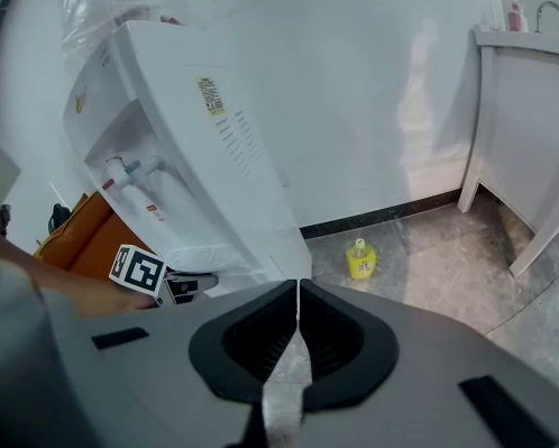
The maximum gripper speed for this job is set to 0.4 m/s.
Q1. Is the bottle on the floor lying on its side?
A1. No, it is upright.

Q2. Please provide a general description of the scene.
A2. The view shows an indoor area with a grey tiled floor, a white wall and a dark baseboard. A tall white appliance with a dispensing recess stands at the left, a yellow bottle rests on the floor, and part of a white counter is visible at the right. Grey and black parts of the camera-mounted device fill the foreground.

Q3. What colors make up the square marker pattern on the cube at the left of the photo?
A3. The marker pattern is black and white.

Q4. How far into the scene is the yellow bottle at (360,261), counting from the camera? Answer in a sentence.
A4. From the look of it, the yellow bottle at (360,261) is 20.2 inches from the camera.

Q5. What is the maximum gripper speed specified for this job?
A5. The maximum gripper speed is 0.4 m/s.

Q6. Identify whichever of point (384,234) and point (386,274) lies farther from the camera. Answer in a sentence.
A6. Given point (384,234) and point (386,274), the farther one from the lens is point (384,234).

